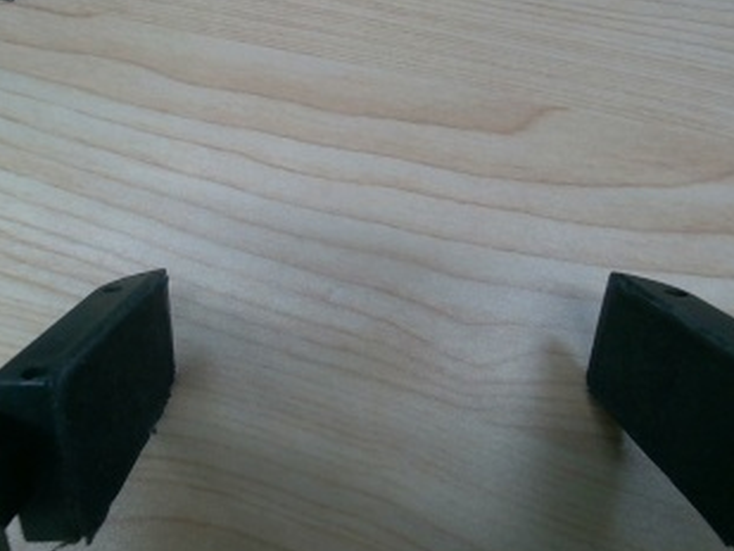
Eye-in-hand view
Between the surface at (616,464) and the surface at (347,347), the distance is 54 mm.
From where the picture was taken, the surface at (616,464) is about 97 mm away.
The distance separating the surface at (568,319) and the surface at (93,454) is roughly 91 mm.
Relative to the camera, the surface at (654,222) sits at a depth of 123 mm.
